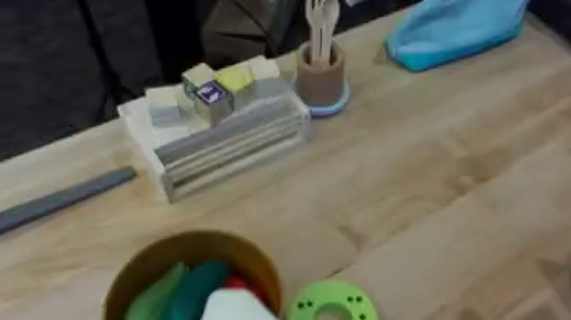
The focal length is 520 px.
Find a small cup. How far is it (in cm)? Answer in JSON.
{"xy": [319, 77], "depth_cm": 61.4}
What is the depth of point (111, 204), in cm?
56.4
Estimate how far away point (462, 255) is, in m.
0.568
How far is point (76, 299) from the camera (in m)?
0.500
